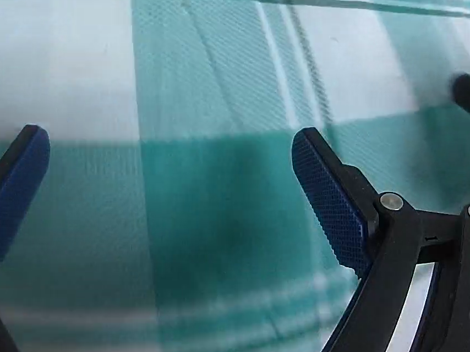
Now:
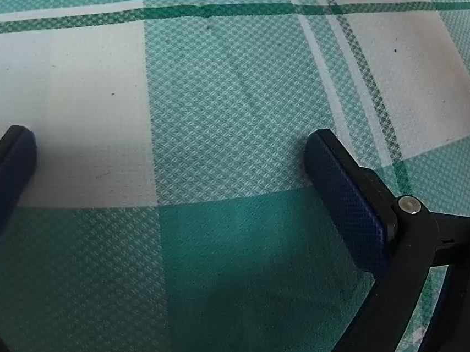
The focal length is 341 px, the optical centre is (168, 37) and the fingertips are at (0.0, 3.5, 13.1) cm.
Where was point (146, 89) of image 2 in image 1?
[131, 49]
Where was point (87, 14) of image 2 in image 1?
out of view
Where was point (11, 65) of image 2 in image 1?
[18, 24]
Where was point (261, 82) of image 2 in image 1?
[225, 52]
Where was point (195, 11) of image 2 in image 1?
out of view
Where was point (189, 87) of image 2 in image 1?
[165, 50]
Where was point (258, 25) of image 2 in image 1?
[223, 6]
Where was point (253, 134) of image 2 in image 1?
[217, 92]
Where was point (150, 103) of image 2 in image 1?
[135, 60]
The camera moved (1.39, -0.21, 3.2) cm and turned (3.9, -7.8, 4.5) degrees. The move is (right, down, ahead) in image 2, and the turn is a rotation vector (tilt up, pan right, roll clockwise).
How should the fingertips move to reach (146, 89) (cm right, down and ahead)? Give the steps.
Same point in image 1: (131, 49)
Lens distortion: small
With the camera's turn undone = (131, 49) rotated by (-3.9, 7.8, -4.5) degrees = (179, 73)
Disparity in x = 179 − 146 = 33 px
Pixels from centre = 179 − 168 = 11 px
Depth = (focal length × move right − pixels from centre × move ahead) ÷ disparity = (341 × 1.39 − 11 × 3.2) ÷ 33 = (473.99 − 35.2) ÷ 33 = 438.79 ÷ 33 = 13.3 cm
Right of the camera = (x − centre x) × depth ÷ focal length = (146 − 168) × 13.3 ÷ 341 = -0.9 cm
Down from the camera = (y − centre y) × depth ÷ focal length = (89 − 37) × 13.3 ÷ 341 = 2.0 cm
Offset = (right, down, depth) − fingertips = (-0.9, 2.0, 13.3) − (0.0, 3.5, 13.1) = (-0.9, -1.5, 0.2) cm
Between the fingers? maybe
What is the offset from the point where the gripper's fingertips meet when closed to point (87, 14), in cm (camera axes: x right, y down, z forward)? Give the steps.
Same point in image 1: out of view, so can't triangulate
Estimated depth ≈ 14.9 cm
Right of the camera = (x − centre x) × depth ÷ focal length = (87 − 168) × 14.9 ÷ 341 = -3.5 cm
Down from the camera = (y − centre y) × depth ÷ focal length = (14 − 37) × 14.9 ÷ 341 = -1.0 cm
Offset = (right, down, depth) − fingertips = (-3.5, -1.0, 14.9) − (0.0, 3.5, 13.1) = (-3.5, -4.5, 1.8) cm
Between the fingers? no
